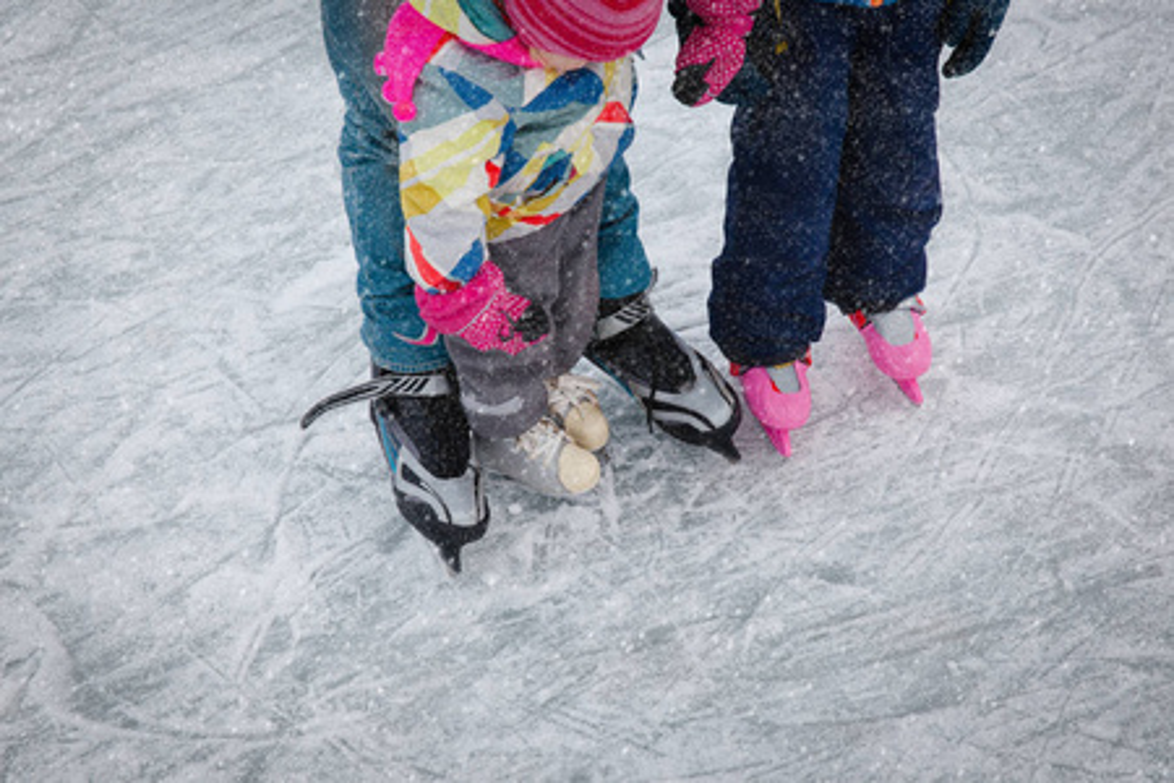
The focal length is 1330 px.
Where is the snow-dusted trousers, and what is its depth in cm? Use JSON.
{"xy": [564, 306], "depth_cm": 160.1}
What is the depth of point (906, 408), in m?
1.81
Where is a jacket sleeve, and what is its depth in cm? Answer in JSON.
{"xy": [450, 178], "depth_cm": 130.8}
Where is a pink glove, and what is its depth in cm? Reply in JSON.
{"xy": [486, 314], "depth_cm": 140.3}
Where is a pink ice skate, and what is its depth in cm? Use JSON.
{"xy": [898, 343], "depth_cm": 178.6}
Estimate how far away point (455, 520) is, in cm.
165.8
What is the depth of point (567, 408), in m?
1.76
